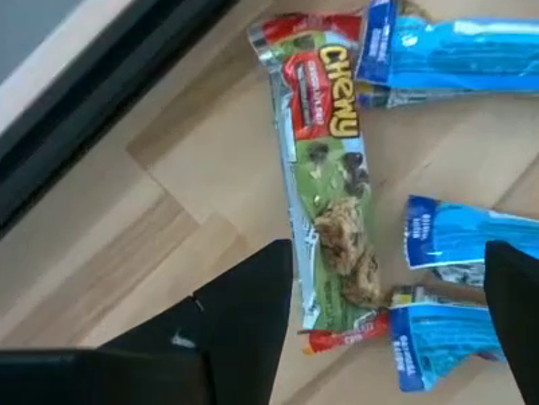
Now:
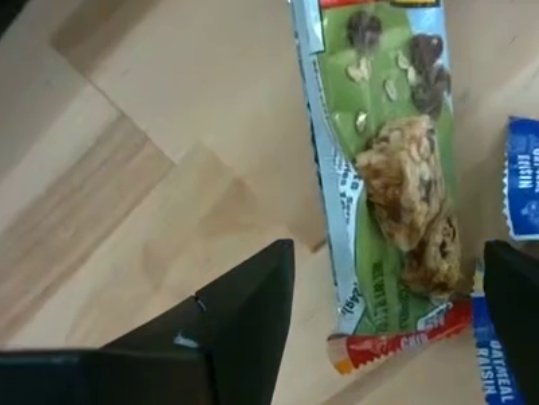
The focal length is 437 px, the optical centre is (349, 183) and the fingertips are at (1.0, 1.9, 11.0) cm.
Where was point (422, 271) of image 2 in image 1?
[355, 289]
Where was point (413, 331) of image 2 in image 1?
[351, 331]
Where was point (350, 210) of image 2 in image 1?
[311, 251]
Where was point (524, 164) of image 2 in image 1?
[416, 224]
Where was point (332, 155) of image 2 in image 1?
[301, 218]
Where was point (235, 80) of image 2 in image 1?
[241, 172]
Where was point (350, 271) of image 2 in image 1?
[311, 288]
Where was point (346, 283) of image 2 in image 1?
[308, 296]
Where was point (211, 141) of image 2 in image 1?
[223, 211]
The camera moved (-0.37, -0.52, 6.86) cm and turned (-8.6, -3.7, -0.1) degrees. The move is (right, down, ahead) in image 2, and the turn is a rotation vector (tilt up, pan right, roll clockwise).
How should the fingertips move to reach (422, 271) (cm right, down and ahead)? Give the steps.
Same point in image 1: (355, 289)
Lens distortion: small
Corrected for the turn = (355, 289) rotated by (8.6, 3.7, 0.1) degrees = (383, 222)
Disparity in y = 222 - 271 = -49 px
Pixels from centre = 222 - 183 = 39 px
Depth = (focal length * move down - pixels from centre * move ahead) / disparity = (437 * (-0.52) - 39 * 6.86) / (-49) = (-227.24 - 267.54) / (-49) = -494.78 / (-49) = 10.1 cm
Right of the camera = (x - centre x) * depth / focal length = (422 - 349) * 10.1 / 437 = 1.7 cm
Down from the camera = (y - centre y) * depth / focal length = (271 - 183) * 10.1 / 437 = 2.0 cm
Offset = (right, down, depth) - fingertips = (1.7, 2.0, 10.1) - (1.0, 1.9, 11.0) = (0.7, 0.1, -0.9) cm
Between the fingers? yes
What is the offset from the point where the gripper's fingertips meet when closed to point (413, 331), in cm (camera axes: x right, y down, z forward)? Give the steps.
Same point in image 1: (351, 331)
Lens distortion: small
Corrected for the turn = (351, 331) rotated by (8.6, 3.7, 0.1) degrees = (379, 261)
Disparity in y = 261 - 331 = -70 px
Pixels from centre = 261 - 183 = 78 px
Depth = (focal length * move down - pixels from centre * move ahead) / disparity = (437 * (-0.52) - 78 * 6.86) / (-70) = (-227.24 - 535.08) / (-70) = -762.32 / (-70) = 10.9 cm
Right of the camera = (x - centre x) * depth / focal length = (413 - 349) * 10.9 / 437 = 1.6 cm
Down from the camera = (y - centre y) * depth / focal length = (331 - 183) * 10.9 / 437 = 3.7 cm
Offset = (right, down, depth) - fingertips = (1.6, 3.7, 10.9) - (1.0, 1.9, 11.0) = (0.6, 1.8, -0.1) cm
Between the fingers? maybe
